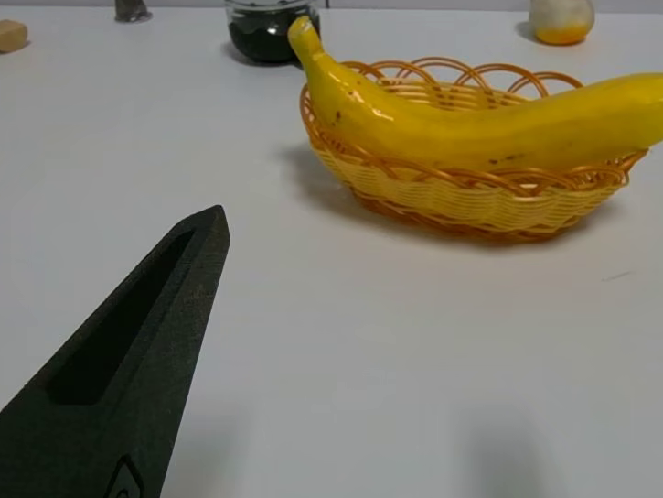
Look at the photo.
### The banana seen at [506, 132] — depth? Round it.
around 28 centimeters

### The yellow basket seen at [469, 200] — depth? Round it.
around 27 centimeters

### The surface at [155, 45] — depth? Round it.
around 56 centimeters

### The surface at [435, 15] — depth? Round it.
around 58 centimeters

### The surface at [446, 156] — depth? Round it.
around 29 centimeters

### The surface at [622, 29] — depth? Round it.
around 54 centimeters

